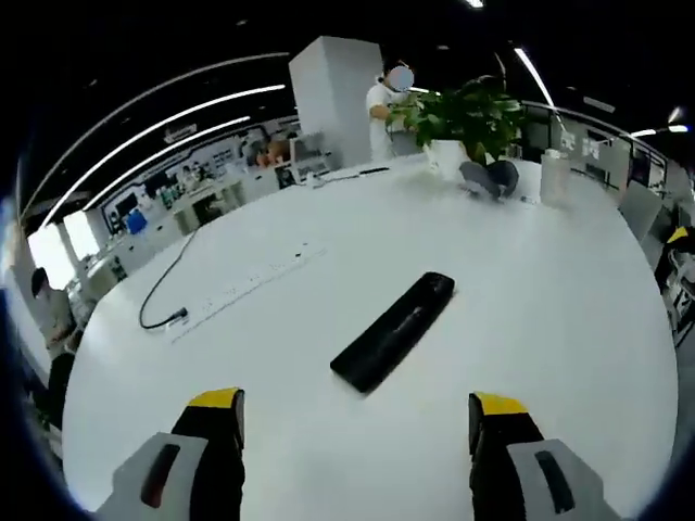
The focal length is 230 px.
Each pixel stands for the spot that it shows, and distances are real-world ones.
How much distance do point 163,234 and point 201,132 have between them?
3046 millimetres

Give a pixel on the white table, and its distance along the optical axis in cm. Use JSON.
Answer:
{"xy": [543, 326], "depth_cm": 17.2}

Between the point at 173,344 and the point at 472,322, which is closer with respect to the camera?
the point at 472,322

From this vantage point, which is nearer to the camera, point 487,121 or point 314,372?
point 314,372

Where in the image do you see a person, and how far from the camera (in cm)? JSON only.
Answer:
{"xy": [382, 103], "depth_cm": 102.4}

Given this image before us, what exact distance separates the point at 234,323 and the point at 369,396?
0.609 feet

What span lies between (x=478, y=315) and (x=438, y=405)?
0.337 ft

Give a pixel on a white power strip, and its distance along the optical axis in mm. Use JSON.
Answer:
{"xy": [244, 284], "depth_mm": 311}

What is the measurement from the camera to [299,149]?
2191 millimetres

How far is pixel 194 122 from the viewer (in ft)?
9.310

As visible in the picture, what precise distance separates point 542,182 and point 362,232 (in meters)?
0.483

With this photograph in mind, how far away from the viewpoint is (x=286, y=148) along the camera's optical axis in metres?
2.272

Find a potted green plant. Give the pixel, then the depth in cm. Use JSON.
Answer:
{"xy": [466, 118], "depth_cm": 40.8}

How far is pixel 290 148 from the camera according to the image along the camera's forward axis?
6.992ft

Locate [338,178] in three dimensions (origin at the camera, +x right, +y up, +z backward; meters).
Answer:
(-0.078, 0.376, -0.797)

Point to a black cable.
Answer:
(156, 282)

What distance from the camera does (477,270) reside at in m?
0.258

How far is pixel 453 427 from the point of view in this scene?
4.99 inches

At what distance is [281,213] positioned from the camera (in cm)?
56.1

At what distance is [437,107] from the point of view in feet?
1.446

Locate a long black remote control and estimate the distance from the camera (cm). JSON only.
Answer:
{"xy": [393, 332], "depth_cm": 19.3}

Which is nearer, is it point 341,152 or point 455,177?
point 455,177

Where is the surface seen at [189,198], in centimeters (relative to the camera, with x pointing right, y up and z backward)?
(-188.1, 90.2, -191.7)
